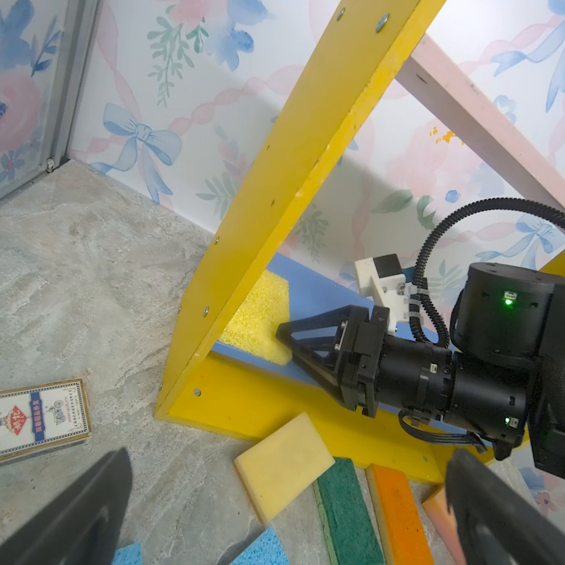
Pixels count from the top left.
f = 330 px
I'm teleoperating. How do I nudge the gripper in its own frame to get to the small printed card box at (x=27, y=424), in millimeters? Move the gripper 229 millimeters to the left, 152 millimeters down and 149 millimeters forward.
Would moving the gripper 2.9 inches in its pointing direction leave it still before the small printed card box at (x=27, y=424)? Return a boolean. true
